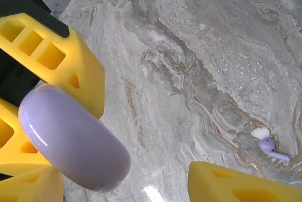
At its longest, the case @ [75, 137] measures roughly 0.046 m.
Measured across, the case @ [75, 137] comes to 0.021 m.
